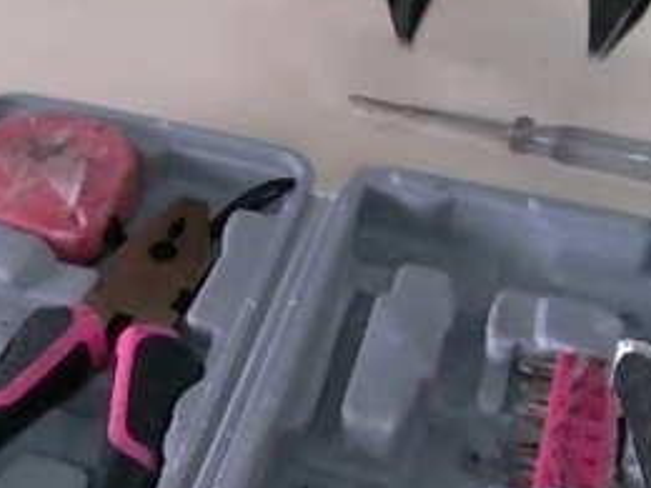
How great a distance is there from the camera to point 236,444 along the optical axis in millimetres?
226

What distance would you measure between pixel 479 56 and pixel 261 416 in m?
0.231

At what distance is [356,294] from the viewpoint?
0.280 m

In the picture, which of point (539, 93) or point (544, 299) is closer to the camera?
point (544, 299)

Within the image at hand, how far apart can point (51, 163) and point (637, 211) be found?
0.634ft

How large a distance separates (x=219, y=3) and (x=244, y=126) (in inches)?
3.84

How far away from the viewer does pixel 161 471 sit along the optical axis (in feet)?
0.741

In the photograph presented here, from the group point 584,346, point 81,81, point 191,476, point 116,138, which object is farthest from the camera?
point 81,81

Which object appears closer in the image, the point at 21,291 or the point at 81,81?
the point at 21,291

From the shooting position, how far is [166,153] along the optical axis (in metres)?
0.319

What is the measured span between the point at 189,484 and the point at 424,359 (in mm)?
73

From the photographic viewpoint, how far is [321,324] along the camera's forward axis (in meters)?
0.266

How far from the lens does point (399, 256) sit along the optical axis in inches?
11.80

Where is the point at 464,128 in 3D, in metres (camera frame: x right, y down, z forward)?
(0.049, -0.042, 0.373)

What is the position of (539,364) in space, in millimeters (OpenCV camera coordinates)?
(55, 31, 265)

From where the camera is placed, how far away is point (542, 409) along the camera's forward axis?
0.831ft

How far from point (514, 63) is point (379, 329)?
187mm

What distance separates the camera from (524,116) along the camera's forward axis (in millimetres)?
373

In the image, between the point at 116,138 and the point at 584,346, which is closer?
the point at 584,346

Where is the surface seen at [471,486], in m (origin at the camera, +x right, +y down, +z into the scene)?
(0.034, 0.058, 0.241)

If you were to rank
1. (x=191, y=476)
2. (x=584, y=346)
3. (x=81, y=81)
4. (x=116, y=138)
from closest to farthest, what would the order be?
(x=191, y=476) < (x=584, y=346) < (x=116, y=138) < (x=81, y=81)

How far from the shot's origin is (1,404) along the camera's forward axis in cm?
23.3

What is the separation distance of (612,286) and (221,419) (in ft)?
0.432
